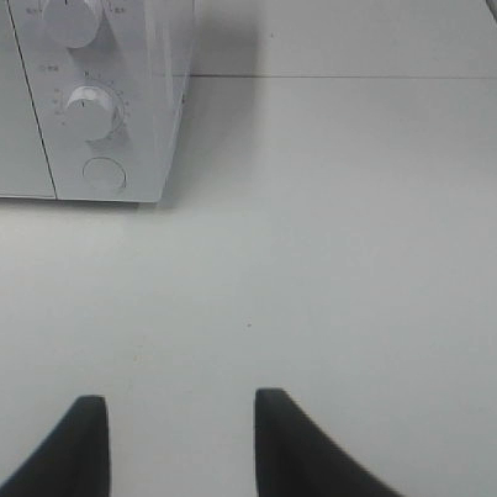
If I'm looking through this camera, how far away is the round button @ (105,175)?
Answer: 0.510 meters.
How far should the jaws open to grab the round button @ (105,175)?
Answer: 0.036 meters.
